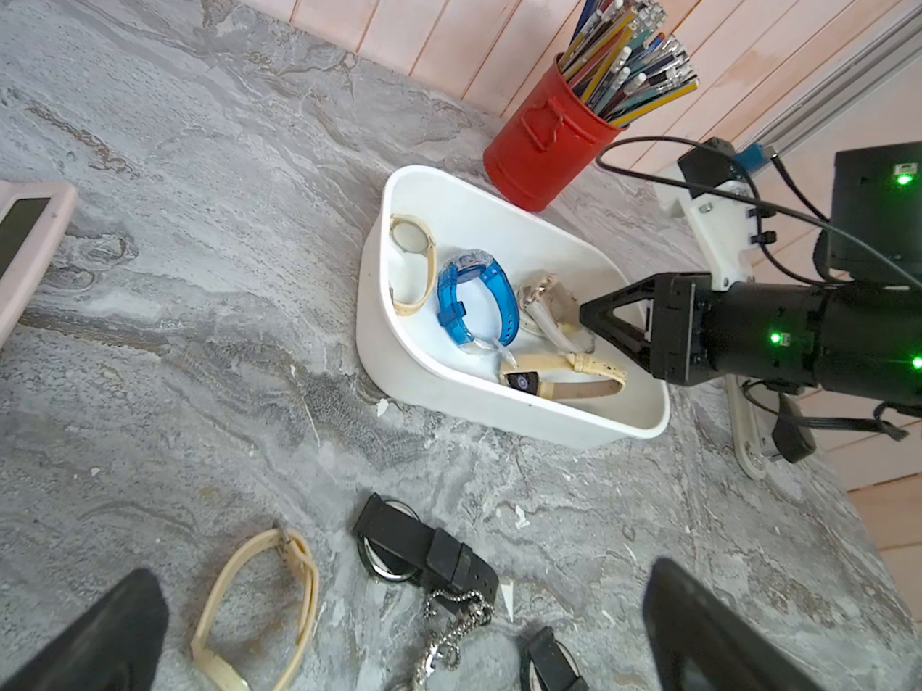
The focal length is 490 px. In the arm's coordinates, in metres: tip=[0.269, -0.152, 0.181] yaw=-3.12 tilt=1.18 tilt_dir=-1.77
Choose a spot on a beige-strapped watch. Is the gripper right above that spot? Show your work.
Beige-strapped watch: pixel (220, 671)
Going straight down, the gripper lands at: (220, 651)
Offset right in the picture ≈ -0.004 m
Offset up in the picture ≈ -0.008 m
Picture right, in the arm's axes = (cos(yaw), sin(yaw)) = (cos(-3.12), sin(-3.12)) = (-1.000, -0.022)
Picture up, in the arm's axes = (-sin(yaw), cos(yaw)) = (0.022, -1.000)
Move = offset right × picture right + offset up × picture up = -0.004 × (-1.000, -0.022) + (-0.008) × (0.022, -1.000) = (0.004, 0.008) m
New position = tip + move = (0.269, -0.152) + (0.004, 0.008) = (0.273, -0.144) m
Length of the move = √(0.004² + 0.008²) = 0.009 m
Lined up (within 0.02 m)? 0.009 < 0.02, so yes
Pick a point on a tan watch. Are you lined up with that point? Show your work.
Tan watch: pixel (529, 360)
Going straight down, the gripper lands at: (220, 651)
Offset right in the picture ≈ 0.179 m
Offset up in the picture ≈ 0.172 m
Picture right, in the arm's axes = (cos(yaw), sin(yaw)) = (cos(-3.12), sin(-3.12)) = (-1.000, -0.022)
Picture up, in the arm's axes = (-sin(yaw), cos(yaw)) = (0.022, -1.000)
Move = offset right × picture right + offset up × picture up = 0.179 × (-1.000, -0.022) + 0.172 × (0.022, -1.000) = (-0.175, -0.176) m
New position = tip + move = (0.269, -0.152) + (-0.175, -0.176) = (0.094, -0.328) m
Length of the move = √((-0.175)² + (-0.176)²) = 0.248 m
Lined up (within 0.02 m)? 0.248 ≥ 0.02, so no
